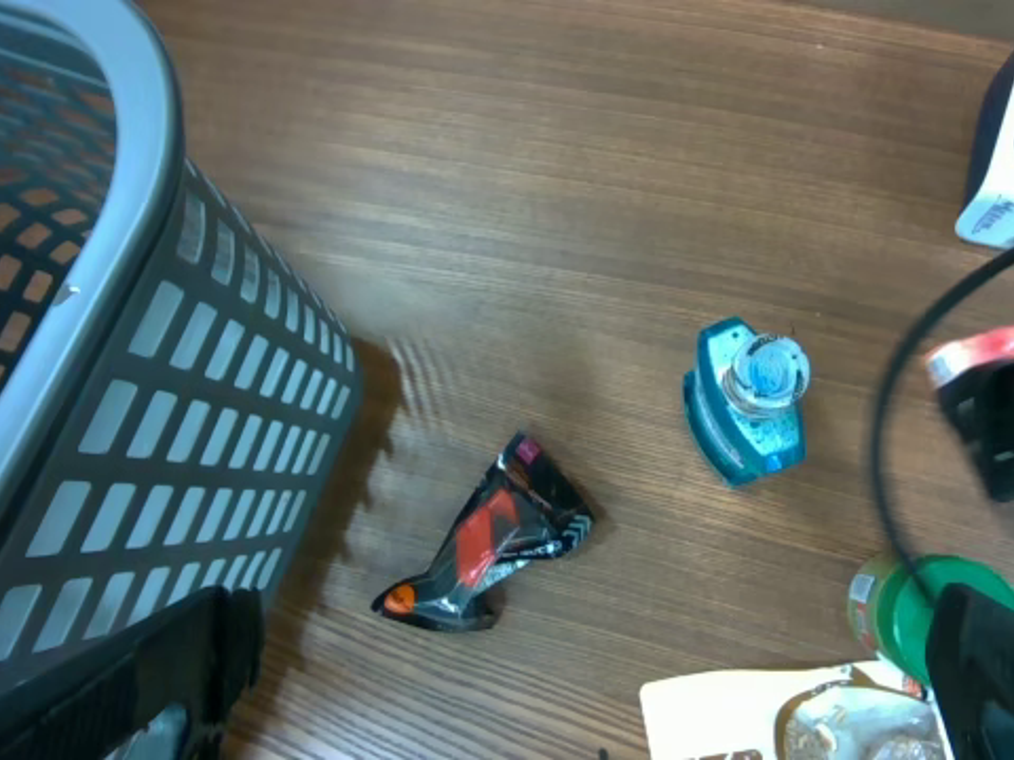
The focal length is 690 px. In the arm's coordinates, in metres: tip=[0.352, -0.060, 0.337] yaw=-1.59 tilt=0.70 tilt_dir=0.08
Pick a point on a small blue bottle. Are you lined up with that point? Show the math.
Small blue bottle: at (744, 387)
Spot straight below the gripper: (631, 563)
Error right in the image: about 0.049 m
Error up in the image: about 0.073 m
Image right, in the arm's axes = (cos(yaw), sin(yaw)) = (cos(-1.59), sin(-1.59)) = (-0.019, -1.000)
Image up, in the arm's axes = (-sin(yaw), cos(yaw)) = (1.000, -0.019)
Move = error right * image right + error up * image up = 0.049 * (-0.019, -1.000) + 0.073 * (1.000, -0.019) = (0.072, -0.050) m
Target = tip + move = (0.352, -0.060) + (0.072, -0.050) = (0.424, -0.110) m
Length of the move = sqrt(0.072^2 + (-0.050)^2) = 0.088 m
Lined up (within 0.02 m)? 0.088 >= 0.02, so no
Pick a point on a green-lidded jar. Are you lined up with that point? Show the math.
Green-lidded jar: at (890, 611)
Spot straight below the gripper: (631, 563)
Error right in the image: about 0.130 m
Error up in the image: about -0.020 m
Image right, in the arm's axes = (cos(yaw), sin(yaw)) = (cos(-1.59), sin(-1.59)) = (-0.019, -1.000)
Image up, in the arm's axes = (-sin(yaw), cos(yaw)) = (1.000, -0.019)
Move = error right * image right + error up * image up = 0.130 * (-0.019, -1.000) + (-0.020) * (1.000, -0.019) = (-0.022, -0.130) m
Target = tip + move = (0.352, -0.060) + (-0.022, -0.130) = (0.330, -0.190) m
Length of the move = sqrt((-0.022)^2 + (-0.130)^2) = 0.132 m
Lined up (within 0.02 m)? 0.132 >= 0.02, so no
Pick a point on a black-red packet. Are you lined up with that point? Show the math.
Black-red packet: at (524, 520)
Spot straight below the gripper: (631, 563)
Error right in the image: about -0.065 m
Error up in the image: about 0.025 m
Image right, in the arm's axes = (cos(yaw), sin(yaw)) = (cos(-1.59), sin(-1.59)) = (-0.019, -1.000)
Image up, in the arm's axes = (-sin(yaw), cos(yaw)) = (1.000, -0.019)
Move = error right * image right + error up * image up = -0.065 * (-0.019, -1.000) + 0.025 * (1.000, -0.019) = (0.026, 0.065) m
Target = tip + move = (0.352, -0.060) + (0.026, 0.065) = (0.378, 0.005) m
Length of the move = sqrt(0.026^2 + 0.065^2) = 0.070 m
Lined up (within 0.02 m)? 0.070 >= 0.02, so no
